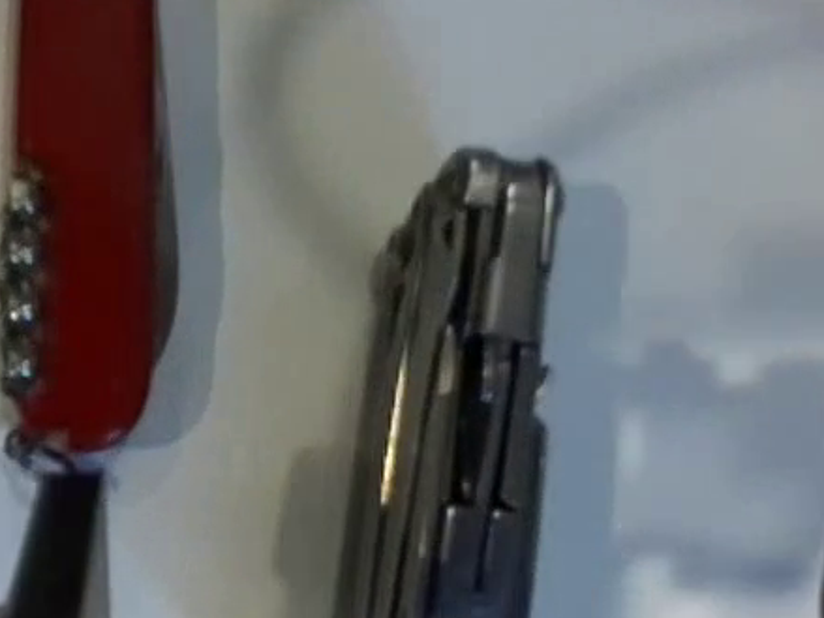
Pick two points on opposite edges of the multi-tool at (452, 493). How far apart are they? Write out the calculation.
Actual span ≈ 2.9 cm
Edges: (352, 481), (538, 504)
Span in pixels = √((538 − 352)² + (504 − 481)²) = 187 px
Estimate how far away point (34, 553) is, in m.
0.136
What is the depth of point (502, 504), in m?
0.195
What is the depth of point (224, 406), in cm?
21.3
